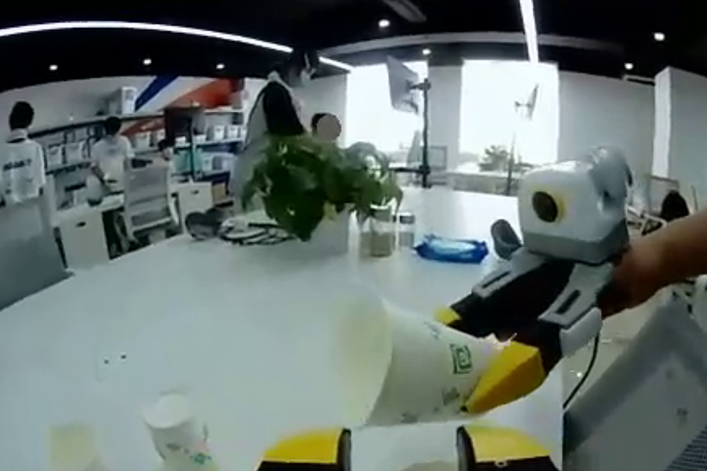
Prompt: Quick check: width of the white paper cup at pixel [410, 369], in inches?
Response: Around 2.8 in.

